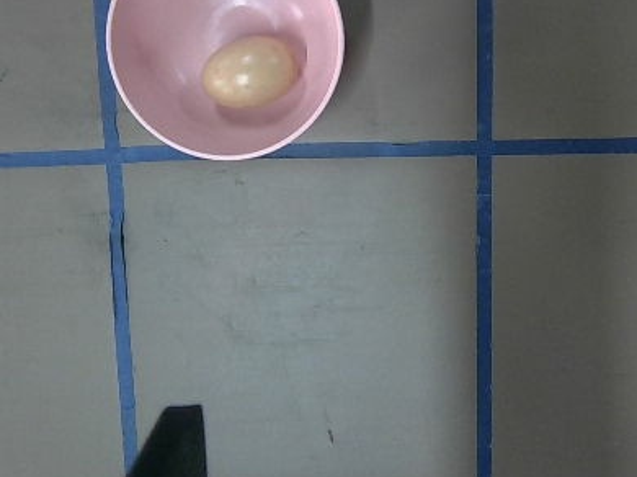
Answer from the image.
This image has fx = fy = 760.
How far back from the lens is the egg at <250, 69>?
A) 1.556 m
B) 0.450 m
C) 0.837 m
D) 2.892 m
B
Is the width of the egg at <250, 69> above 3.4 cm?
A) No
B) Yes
B
